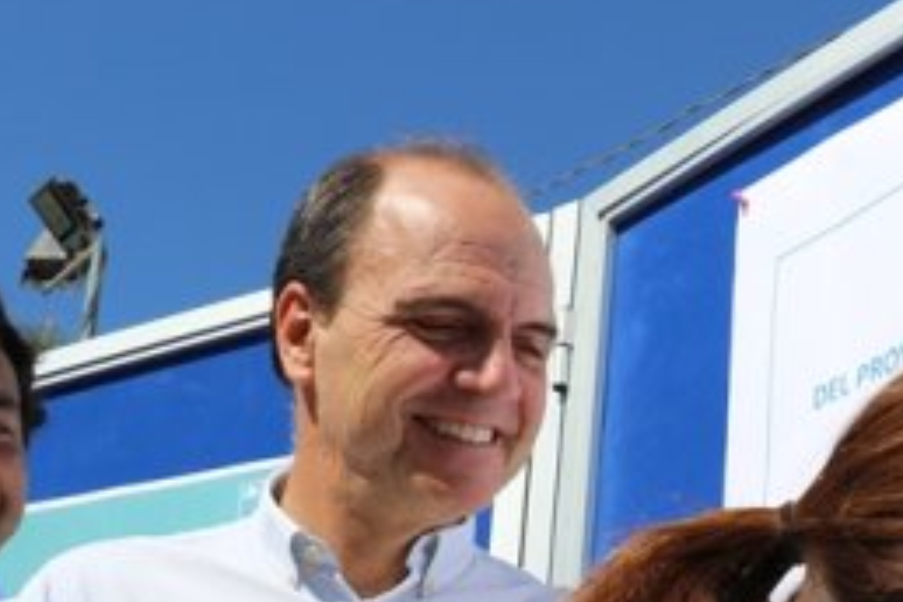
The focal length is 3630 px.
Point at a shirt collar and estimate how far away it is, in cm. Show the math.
Position in the image: (323, 561)
Endpoints: (260, 533), (467, 565)
Size in the image = sqrt((467 - 260)^2 + (565 - 533)^2) = 209 px
Real size: about 15.2 cm
Depth = focal length * real size / size in the image = 3630 * 15.2 / 209 = 264.0 cm
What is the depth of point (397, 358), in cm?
258.7
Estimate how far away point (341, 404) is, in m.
2.62
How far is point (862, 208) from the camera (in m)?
2.62
